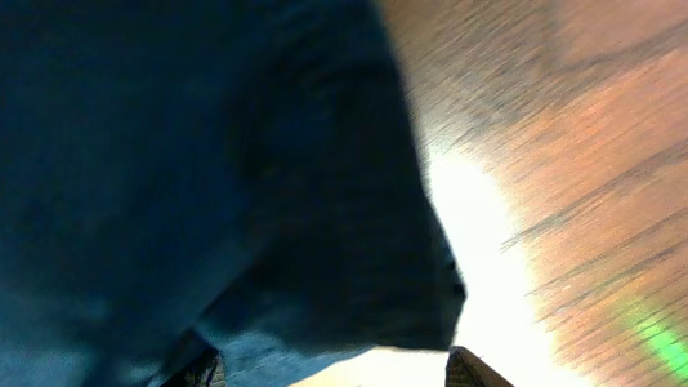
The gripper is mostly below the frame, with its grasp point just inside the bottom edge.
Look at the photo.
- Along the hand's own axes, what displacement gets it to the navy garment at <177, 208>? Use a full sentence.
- To touch the navy garment at <177, 208>, the robot must shift its gripper 1.1 inches left, 1.7 inches up and 0.1 inches back.
